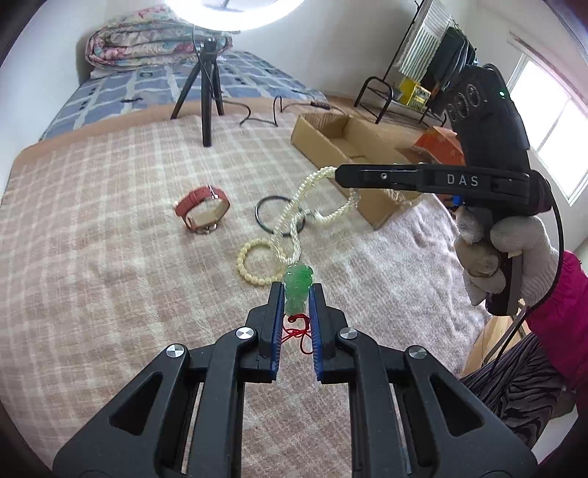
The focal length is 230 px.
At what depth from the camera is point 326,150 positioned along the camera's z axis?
1.202 feet

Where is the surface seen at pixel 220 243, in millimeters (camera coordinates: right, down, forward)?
(-88, 14, 257)

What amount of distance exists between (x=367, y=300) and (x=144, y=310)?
259 mm

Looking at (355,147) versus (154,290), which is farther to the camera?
(355,147)

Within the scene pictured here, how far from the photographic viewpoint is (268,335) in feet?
0.25

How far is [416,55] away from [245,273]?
7.576 feet

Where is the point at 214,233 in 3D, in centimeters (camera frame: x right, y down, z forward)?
(-9.7, 0.2, 26.3)

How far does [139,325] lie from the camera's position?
170 mm

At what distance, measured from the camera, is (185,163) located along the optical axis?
12.66 inches

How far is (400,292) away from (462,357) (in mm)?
173

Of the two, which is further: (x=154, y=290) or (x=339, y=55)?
(x=339, y=55)

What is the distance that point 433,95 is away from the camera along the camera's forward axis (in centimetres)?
184.8

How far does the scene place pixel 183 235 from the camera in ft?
0.81

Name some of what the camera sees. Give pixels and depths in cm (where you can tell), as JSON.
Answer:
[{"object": "black tripod", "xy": [205, 91], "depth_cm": 32.3}, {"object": "thin dark bangle", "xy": [279, 217]}, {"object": "red-strapped watch", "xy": [201, 213], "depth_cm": 27.5}, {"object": "cream bead bracelet", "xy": [257, 261]}, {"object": "folded quilt", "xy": [155, 44]}, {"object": "green pendant", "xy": [296, 285], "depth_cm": 11.5}]

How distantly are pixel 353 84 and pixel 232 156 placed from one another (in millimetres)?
2181

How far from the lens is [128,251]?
0.21 m

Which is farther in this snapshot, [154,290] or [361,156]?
[361,156]

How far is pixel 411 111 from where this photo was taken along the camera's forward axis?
7.824ft
